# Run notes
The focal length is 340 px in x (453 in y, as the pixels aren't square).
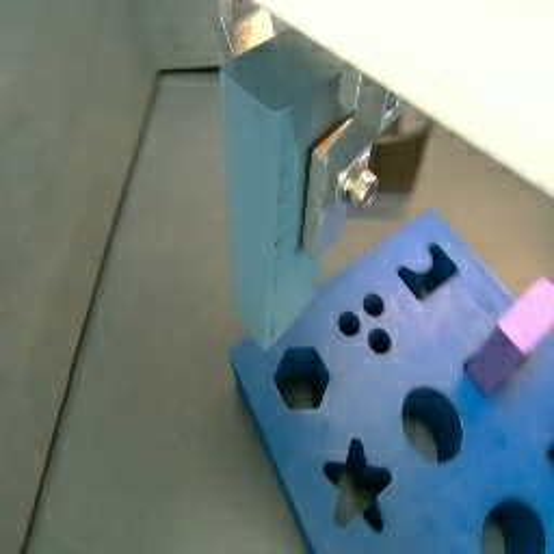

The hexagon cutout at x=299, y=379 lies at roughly 31 cm from the camera.
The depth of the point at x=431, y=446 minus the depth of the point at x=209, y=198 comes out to -15 cm.
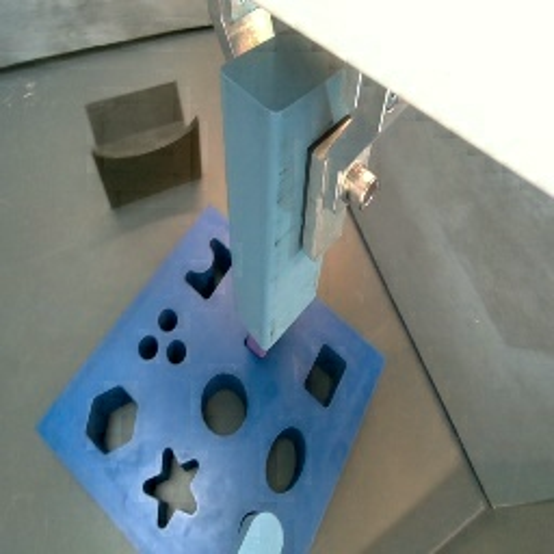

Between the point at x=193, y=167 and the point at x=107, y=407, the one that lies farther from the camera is the point at x=193, y=167.
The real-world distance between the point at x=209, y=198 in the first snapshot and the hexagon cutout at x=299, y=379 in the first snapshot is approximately 22 cm.
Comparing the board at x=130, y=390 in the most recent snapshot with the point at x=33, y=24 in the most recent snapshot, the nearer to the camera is the board at x=130, y=390 in the most recent snapshot.
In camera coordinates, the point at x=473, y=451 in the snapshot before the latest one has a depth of 23 cm.
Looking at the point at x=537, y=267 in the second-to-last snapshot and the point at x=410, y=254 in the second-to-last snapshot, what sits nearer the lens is the point at x=410, y=254 in the second-to-last snapshot.
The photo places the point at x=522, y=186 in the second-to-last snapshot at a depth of 42 cm.
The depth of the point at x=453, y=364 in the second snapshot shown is 38 cm.
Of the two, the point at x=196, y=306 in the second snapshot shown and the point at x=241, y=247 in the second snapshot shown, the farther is the point at x=196, y=306 in the second snapshot shown.
